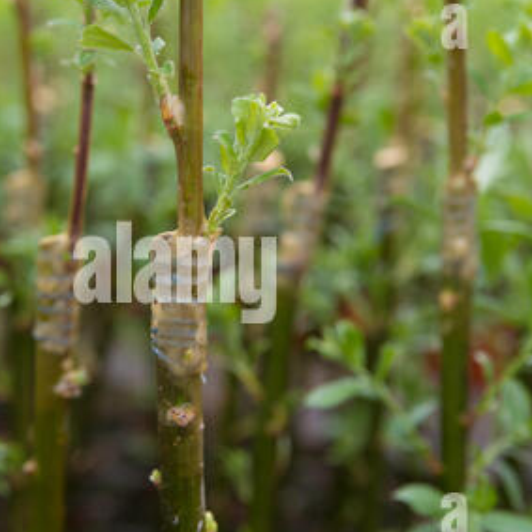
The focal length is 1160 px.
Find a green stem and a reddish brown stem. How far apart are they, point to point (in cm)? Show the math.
Green stem: pixel (271, 423), depth ≈ 44.2 cm
Reddish brown stem: pixel (81, 158), depth ≈ 33.4 cm
Difference in the image plane ≈ 10.9 cm
Depth difference = 44.2 - 33.4 = 10.8 cm
Distance = √(difference in the image plane² + depth difference²) = √(10.9² + 10.8²) = 15.3 cm
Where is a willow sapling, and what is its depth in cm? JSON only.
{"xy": [59, 341], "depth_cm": 34.3}
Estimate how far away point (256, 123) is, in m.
0.277
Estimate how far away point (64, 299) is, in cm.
34.0
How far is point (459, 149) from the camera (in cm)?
35.8
